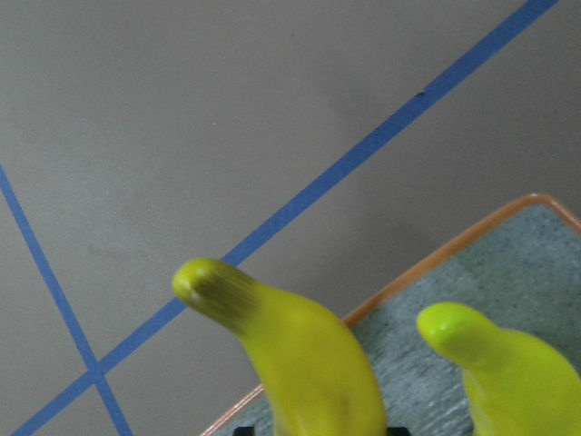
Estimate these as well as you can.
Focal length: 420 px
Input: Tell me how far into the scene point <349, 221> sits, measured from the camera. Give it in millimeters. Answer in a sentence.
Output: The estimated depth of point <349, 221> from the camera is 230 mm.
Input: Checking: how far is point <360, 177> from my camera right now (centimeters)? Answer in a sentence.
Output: Point <360, 177> sits 23.0 cm from the camera.
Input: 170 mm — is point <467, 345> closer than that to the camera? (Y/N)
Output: Y.
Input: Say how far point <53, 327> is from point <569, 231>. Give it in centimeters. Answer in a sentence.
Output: A string stretched from point <53, 327> to point <569, 231> would measure 31.9 cm.
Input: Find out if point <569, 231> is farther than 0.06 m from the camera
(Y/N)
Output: Y.
